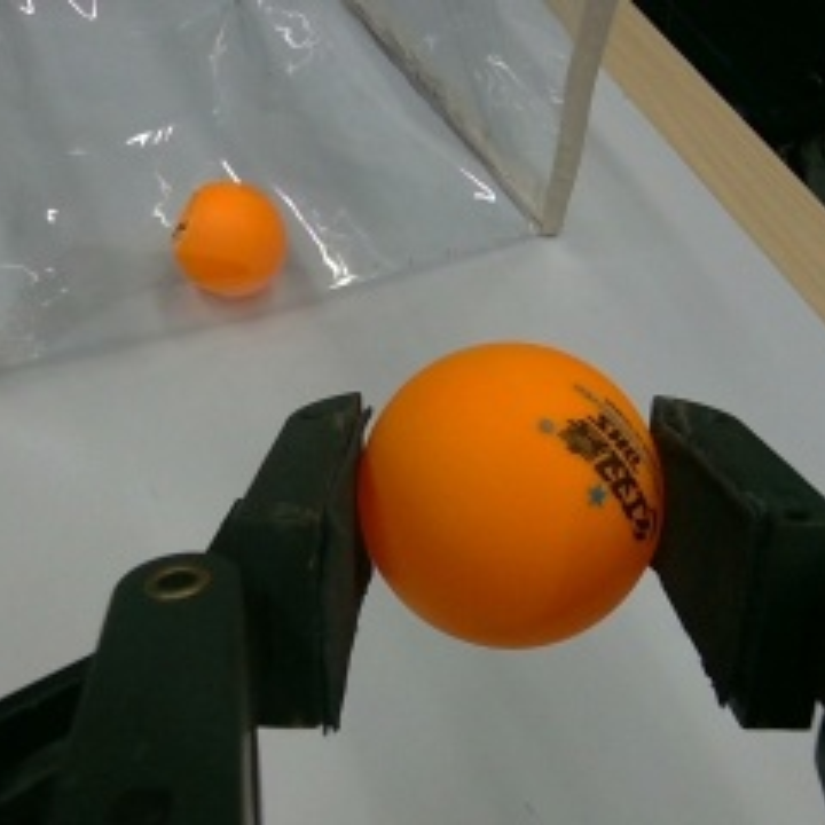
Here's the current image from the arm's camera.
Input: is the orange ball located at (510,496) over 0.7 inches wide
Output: yes
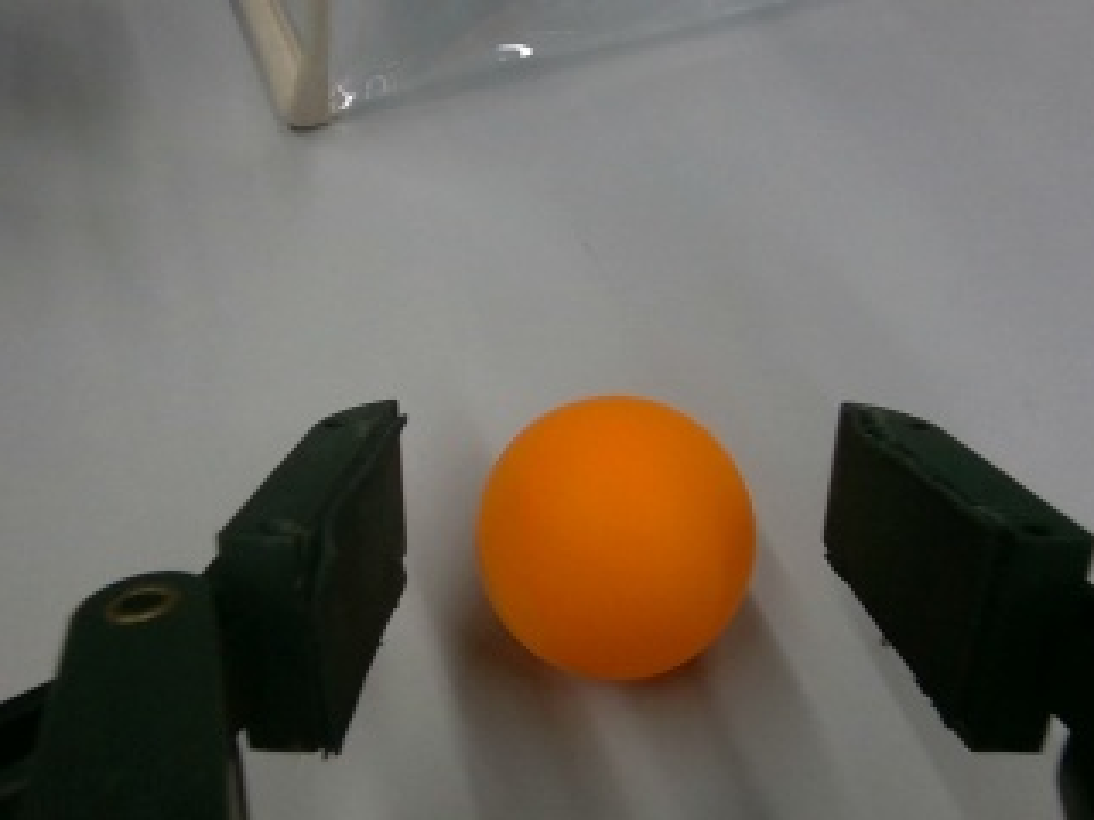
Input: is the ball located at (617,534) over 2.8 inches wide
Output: no
